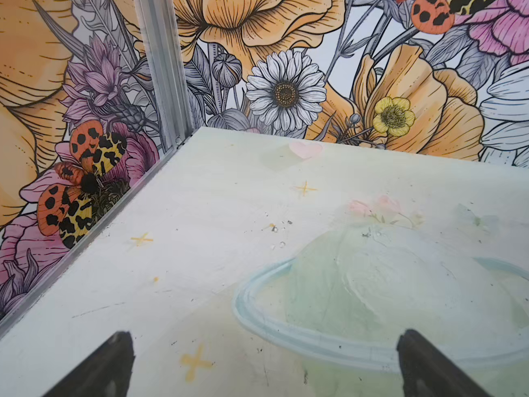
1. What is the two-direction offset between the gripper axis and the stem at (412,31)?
The offset is 19.3 cm to the right and 10.3 cm up.
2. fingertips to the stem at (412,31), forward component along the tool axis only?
Around 33.6 cm to go.
